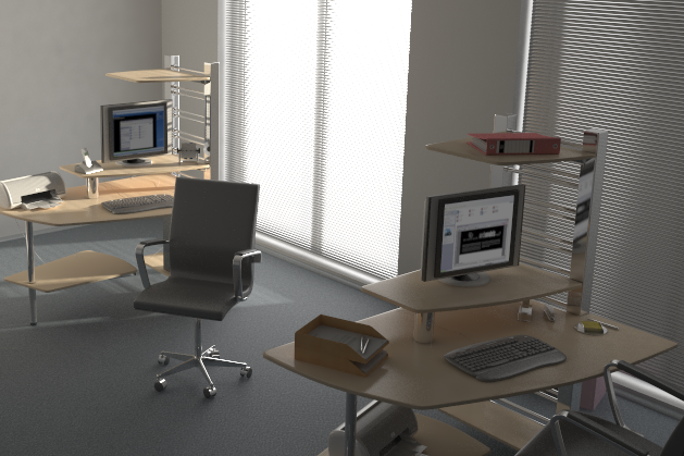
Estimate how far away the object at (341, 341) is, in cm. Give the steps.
Edges: (294, 337), (387, 340)
Real size ≈ 37.2 cm
Apparent size = √((387 - 294)² + (340 - 337)²) = 93 px
Focal length ≈ 960 px
Depth = focal length × real size / apparent size = 960 × 37.2 / 93 = 384.0 cm
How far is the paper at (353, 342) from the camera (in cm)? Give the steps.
Edges: (310, 331), (380, 348)
Real size ≈ 28.9 cm
Apparent size = √((380 - 310)² + (348 - 331)²) = 72 px
Depth = focal length × real size / apparent size = 960 × 28.9 / 72 = 385.3 cm
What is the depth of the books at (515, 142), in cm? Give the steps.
Edges: (469, 142), (561, 141)
Real size ≈ 39.7 cm
Apparent size = √((561 - 469)² + (142 - 141)²) = 92 px
Depth = focal length × real size / apparent size = 960 × 39.7 / 92 = 414.3 cm
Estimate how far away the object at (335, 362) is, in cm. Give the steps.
Edges: (295, 356), (387, 357)
Real size ≈ 37.0 cm
Apparent size = √((387 - 295)² + (357 - 356)²) = 92 px
Depth = focal length × real size / apparent size = 960 × 37.0 / 92 = 386.1 cm
